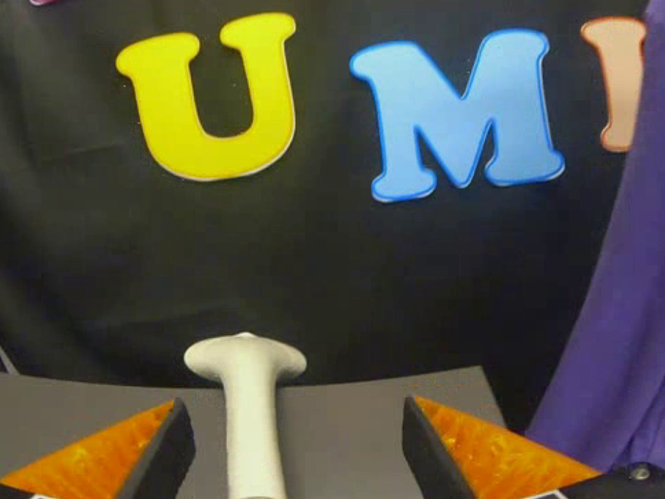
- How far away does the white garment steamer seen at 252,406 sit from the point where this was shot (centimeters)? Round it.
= 31
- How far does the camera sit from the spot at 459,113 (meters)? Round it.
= 0.70
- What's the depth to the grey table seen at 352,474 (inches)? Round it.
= 11
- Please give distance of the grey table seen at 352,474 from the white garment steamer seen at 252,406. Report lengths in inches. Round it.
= 4
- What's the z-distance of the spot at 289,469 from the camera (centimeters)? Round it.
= 28
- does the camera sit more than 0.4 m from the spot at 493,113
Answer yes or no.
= Yes
